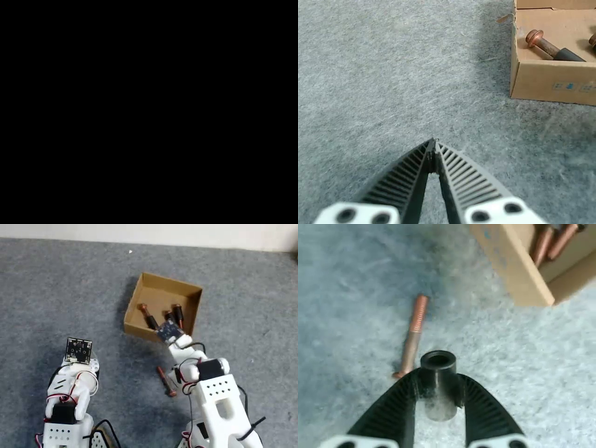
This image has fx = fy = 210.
Am I right that point (479, 301) is closer to the camera than point (399, 428), or not? Return a boolean.
Answer: false
So how far away from us is point (372, 373) in this picture?
Answer: 17.5 centimetres
What's the distance to point (578, 389) from the camera position?
Answer: 19.5 centimetres
So how far away from us is point (576, 345) in this picture?
Answer: 18.9 centimetres
How far is point (535, 247) from where the picture was taken?
Answer: 16.8 centimetres
